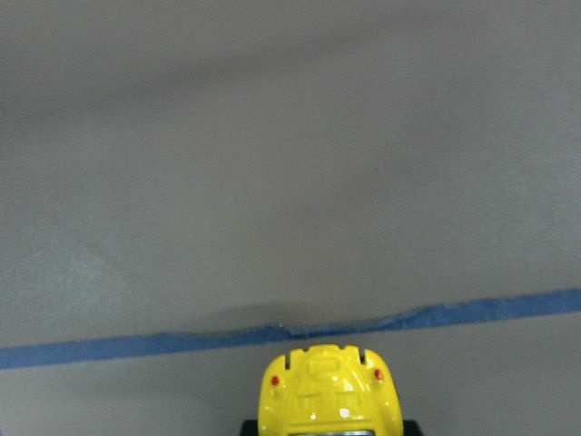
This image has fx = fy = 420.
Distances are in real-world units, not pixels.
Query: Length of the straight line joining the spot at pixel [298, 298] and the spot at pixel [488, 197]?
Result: 0.087 m
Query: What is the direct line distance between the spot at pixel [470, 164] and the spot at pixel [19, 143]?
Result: 0.185 m
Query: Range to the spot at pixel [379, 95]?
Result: 0.163 m
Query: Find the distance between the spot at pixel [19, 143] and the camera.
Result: 0.176 m
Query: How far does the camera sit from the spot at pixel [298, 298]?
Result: 0.177 m
